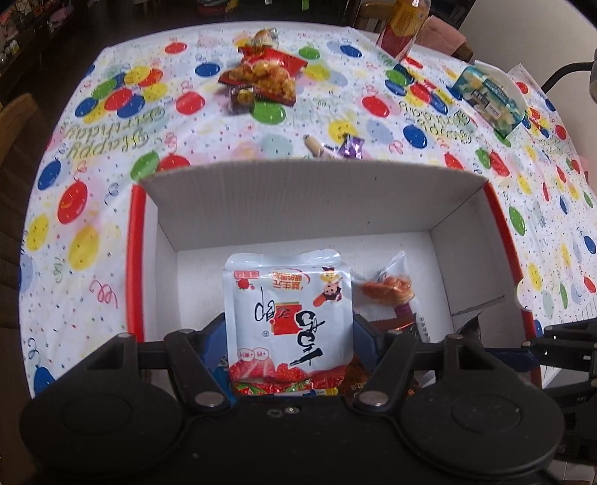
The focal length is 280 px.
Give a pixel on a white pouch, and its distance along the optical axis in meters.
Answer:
(289, 309), 0.142 meters

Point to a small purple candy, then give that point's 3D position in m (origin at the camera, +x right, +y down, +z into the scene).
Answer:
[350,147], at (0.070, -0.128, 0.315)

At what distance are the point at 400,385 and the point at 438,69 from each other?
0.690 metres

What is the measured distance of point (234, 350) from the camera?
13.6 cm

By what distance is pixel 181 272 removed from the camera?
0.234 m

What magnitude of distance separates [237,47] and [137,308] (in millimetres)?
455

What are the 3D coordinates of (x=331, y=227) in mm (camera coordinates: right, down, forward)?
(34, -24, 249)

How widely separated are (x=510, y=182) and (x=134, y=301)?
1.800 ft

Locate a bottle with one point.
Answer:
[401, 26]

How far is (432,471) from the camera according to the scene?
36 mm

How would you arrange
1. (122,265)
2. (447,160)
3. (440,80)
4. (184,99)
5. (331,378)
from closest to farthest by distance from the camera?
(331,378) → (122,265) → (184,99) → (447,160) → (440,80)

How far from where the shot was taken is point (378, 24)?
0.665m

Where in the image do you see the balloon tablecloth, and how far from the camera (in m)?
(93, 223), 0.231 m

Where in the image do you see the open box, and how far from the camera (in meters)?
(298, 201), 0.202 meters

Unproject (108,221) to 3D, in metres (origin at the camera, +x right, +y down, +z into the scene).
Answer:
(-0.186, -0.032, 0.235)

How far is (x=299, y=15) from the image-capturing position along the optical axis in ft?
4.473

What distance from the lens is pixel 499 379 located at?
2.13 inches

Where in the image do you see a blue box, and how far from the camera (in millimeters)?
[489, 97], 390 millimeters

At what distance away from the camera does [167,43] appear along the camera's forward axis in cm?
35.8

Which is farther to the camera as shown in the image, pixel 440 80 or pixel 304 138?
pixel 440 80

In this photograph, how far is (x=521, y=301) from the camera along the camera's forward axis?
29.1cm

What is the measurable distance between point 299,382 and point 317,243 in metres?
0.148

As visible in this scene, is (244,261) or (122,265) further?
(122,265)
